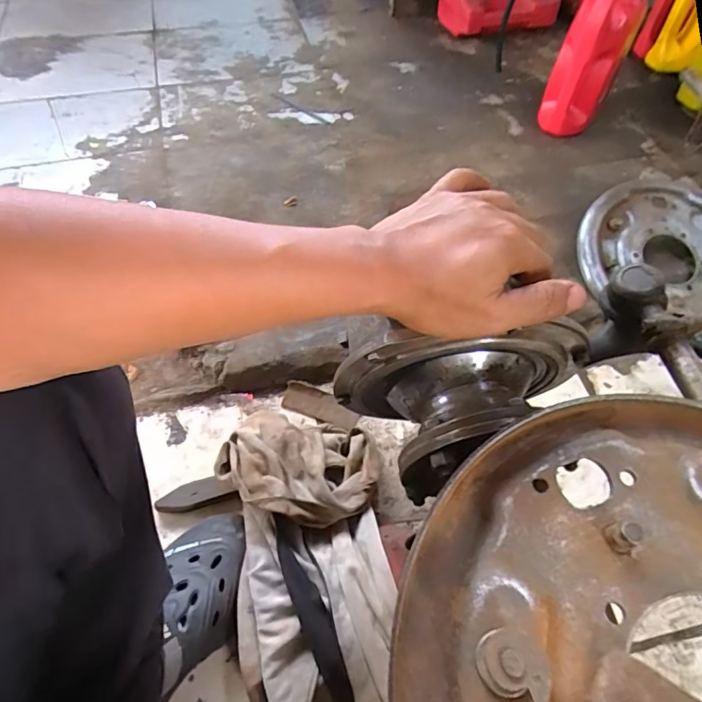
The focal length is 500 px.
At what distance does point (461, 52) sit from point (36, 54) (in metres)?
0.955

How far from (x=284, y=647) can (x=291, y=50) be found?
46.80 inches

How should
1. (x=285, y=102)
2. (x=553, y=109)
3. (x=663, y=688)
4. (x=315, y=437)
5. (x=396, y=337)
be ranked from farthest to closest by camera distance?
(x=285, y=102)
(x=553, y=109)
(x=315, y=437)
(x=396, y=337)
(x=663, y=688)

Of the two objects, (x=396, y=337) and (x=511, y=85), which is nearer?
(x=396, y=337)

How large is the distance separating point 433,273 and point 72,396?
0.640 feet

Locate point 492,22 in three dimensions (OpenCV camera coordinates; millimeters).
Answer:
(305, -712, 1045)

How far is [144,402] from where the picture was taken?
0.699 meters

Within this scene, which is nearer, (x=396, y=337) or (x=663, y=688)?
(x=663, y=688)

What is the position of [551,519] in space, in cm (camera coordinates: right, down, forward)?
(10.8, 9.0, 27.3)

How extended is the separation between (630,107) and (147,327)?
1.221 m

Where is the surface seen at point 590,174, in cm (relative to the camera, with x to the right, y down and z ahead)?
(45.8, -33.8, 93.6)

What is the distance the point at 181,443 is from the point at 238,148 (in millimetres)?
615

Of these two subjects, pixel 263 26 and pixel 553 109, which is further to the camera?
pixel 263 26

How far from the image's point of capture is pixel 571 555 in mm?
264

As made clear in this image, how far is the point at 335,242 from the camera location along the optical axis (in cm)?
26.4

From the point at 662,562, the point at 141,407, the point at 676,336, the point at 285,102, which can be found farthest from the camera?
the point at 285,102

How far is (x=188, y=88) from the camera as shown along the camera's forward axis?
41.93 inches

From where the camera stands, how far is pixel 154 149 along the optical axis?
0.984 metres

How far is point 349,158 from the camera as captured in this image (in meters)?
0.960

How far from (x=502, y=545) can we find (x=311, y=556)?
315mm

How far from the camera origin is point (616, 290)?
396mm

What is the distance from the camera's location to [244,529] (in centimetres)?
55.7

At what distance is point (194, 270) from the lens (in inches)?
9.03
